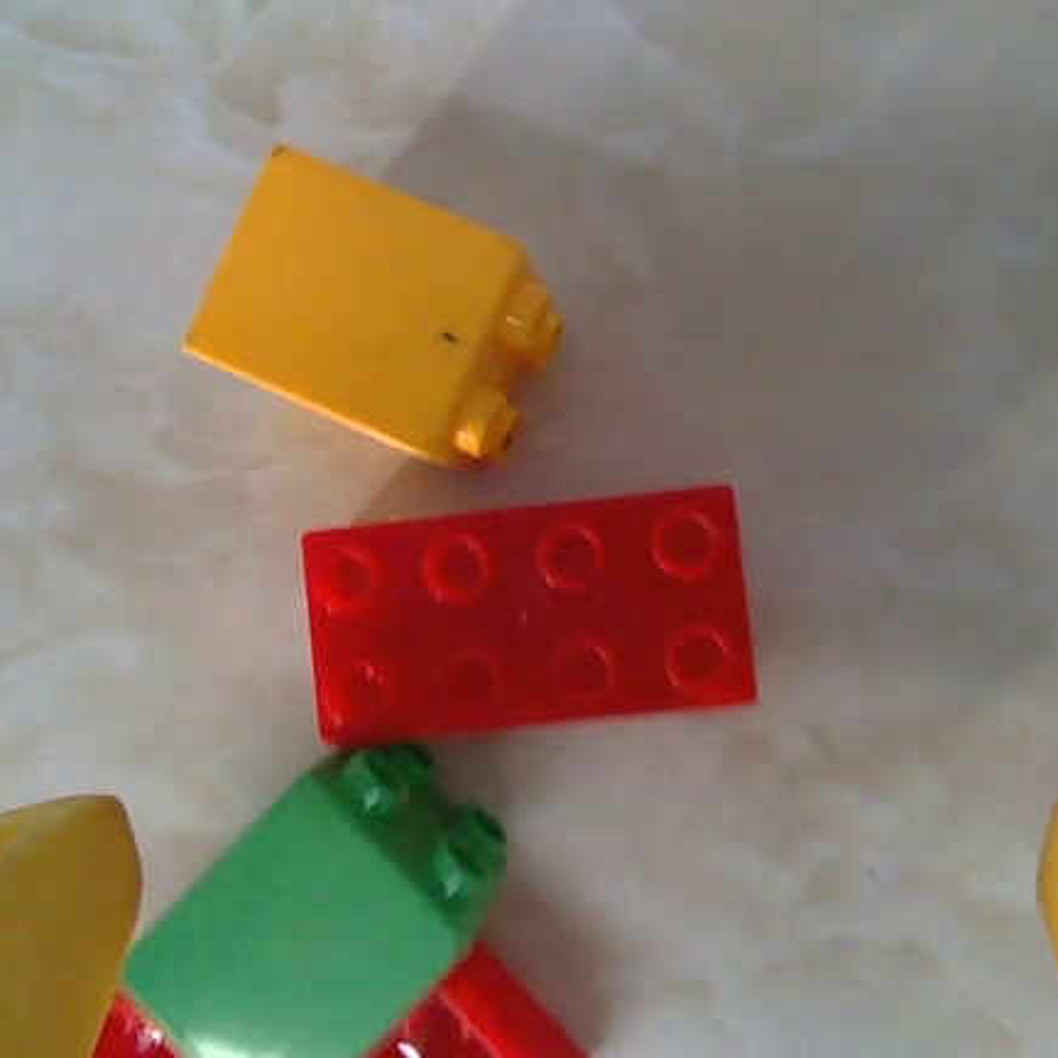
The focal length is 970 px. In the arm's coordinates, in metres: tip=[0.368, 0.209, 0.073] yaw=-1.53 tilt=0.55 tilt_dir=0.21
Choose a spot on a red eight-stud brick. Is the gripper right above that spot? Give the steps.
Red eight-stud brick: pixel (530, 611)
Spot straight below the gripper: (627, 734)
Gap right in the image ≈ -0.012 m
Gap up in the image ≈ 0.021 m
Image right, in the arm's axes = (cos(yaw), sin(yaw)) = (cos(-1.53), sin(-1.53)) = (0.041, -0.999)
Image up, in the arm's axes = (-sin(yaw), cos(yaw)) = (0.999, 0.041)
Move = gap right · image right + gap up · image up = -0.012 · (0.041, -0.999) + 0.021 · (0.999, 0.041) = (0.020, 0.013) m
Goal = tip + move = (0.368, 0.209) + (0.020, 0.013) = (0.388, 0.222) m
Length of the move = √(0.020² + 0.013²) = 0.024 m
Lined up (within 0.02 m)? 0.024 ≥ 0.02, so no
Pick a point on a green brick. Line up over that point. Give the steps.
Green brick: pixel (304, 924)
Spot straight below the gripper: (627, 734)
Gap right in the image ≈ -0.040 m
Gap up in the image ≈ -0.019 m
Image right, in the arm's axes = (cos(yaw), sin(yaw)) = (cos(-1.53), sin(-1.53)) = (0.041, -0.999)
Image up, in the arm's axes = (-sin(yaw), cos(yaw)) = (0.999, 0.041)
Move = gap right · image right + gap up · image up = -0.040 · (0.041, -0.999) + (-0.019) · (0.999, 0.041) = (-0.021, 0.039) m
Goal = tip + move = (0.368, 0.209) + (-0.021, 0.039) = (0.347, 0.248) m
Length of the move = √((-0.021)² + 0.039²) = 0.044 m
Lined up already (within 0.02 m)? 0.044 ≥ 0.02, so no
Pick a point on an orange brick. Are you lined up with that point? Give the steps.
Orange brick: pixel (366, 304)
Spot straight below the gripper: (627, 734)
Gap right in the image ≈ -0.032 m
Gap up in the image ≈ 0.062 m
Image right, in the arm's axes = (cos(yaw), sin(yaw)) = (cos(-1.53), sin(-1.53)) = (0.041, -0.999)
Image up, in the arm's axes = (-sin(yaw), cos(yaw)) = (0.999, 0.041)
Move = gap right · image right + gap up · image up = -0.032 · (0.041, -0.999) + 0.062 · (0.999, 0.041) = (0.061, 0.035) m
Goal = tip + move = (0.368, 0.209) + (0.061, 0.035) = (0.429, 0.244) m
Length of the move = √(0.061² + 0.035²) = 0.070 m
Lined up (within 0.02 m)? 0.070 ≥ 0.02, so no
